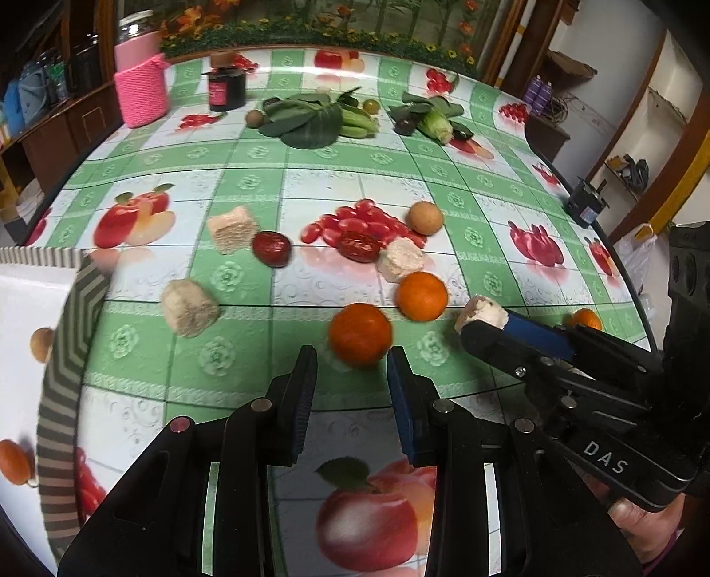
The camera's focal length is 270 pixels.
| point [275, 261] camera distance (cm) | 16.3 |
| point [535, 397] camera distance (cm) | 8.9 |
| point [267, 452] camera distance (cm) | 6.7 |
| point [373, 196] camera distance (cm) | 22.6 |
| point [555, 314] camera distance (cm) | 19.8 |
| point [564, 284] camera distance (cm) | 22.4 |
